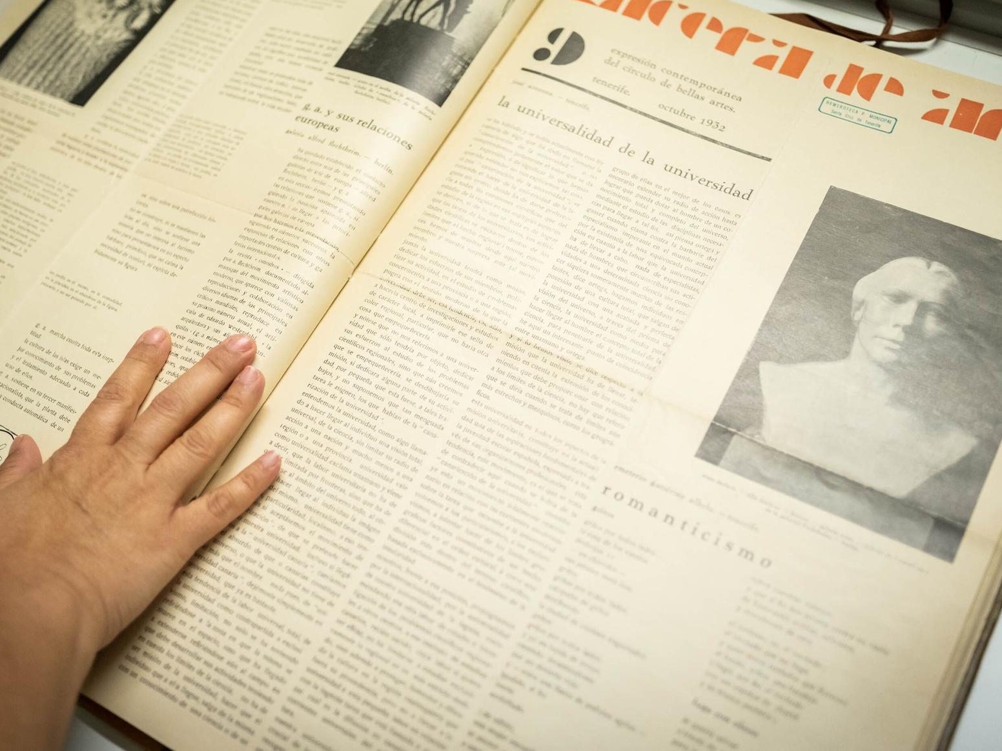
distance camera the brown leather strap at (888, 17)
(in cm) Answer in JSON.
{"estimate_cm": 47.6}
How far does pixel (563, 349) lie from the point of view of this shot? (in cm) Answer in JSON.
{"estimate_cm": 41.0}
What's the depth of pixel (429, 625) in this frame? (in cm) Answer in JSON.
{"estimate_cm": 37.1}
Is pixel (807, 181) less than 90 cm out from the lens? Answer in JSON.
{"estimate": true}
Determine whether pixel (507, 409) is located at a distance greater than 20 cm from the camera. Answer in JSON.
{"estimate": true}
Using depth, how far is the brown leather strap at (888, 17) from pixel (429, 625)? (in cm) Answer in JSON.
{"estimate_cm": 38.9}
